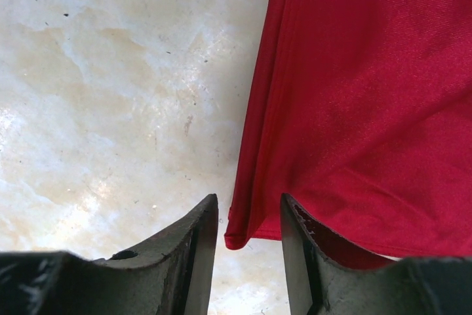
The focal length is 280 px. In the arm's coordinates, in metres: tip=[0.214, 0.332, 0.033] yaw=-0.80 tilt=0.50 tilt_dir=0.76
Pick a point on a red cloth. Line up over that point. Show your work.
Red cloth: pixel (388, 134)
Spot straight below the gripper: (249, 188)
Gap right in the picture ≈ 0.074 m
Gap up in the picture ≈ 0.032 m
Picture right, in the arm's axes = (cos(yaw), sin(yaw)) = (cos(-0.80), sin(-0.80)) = (0.697, -0.717)
Picture up, in the arm's axes = (-sin(yaw), cos(yaw)) = (0.717, 0.697)
Move = gap right · picture right + gap up · picture up = 0.074 · (0.697, -0.717) + 0.032 · (0.717, 0.697) = (0.075, -0.031) m
Goal = tip + move = (0.214, 0.332) + (0.075, -0.031) = (0.289, 0.301) m
Length of the move = √(0.075² + (-0.031)²) = 0.081 m
Lined up before moving (within 0.02 m)? 0.081 ≥ 0.02, so no
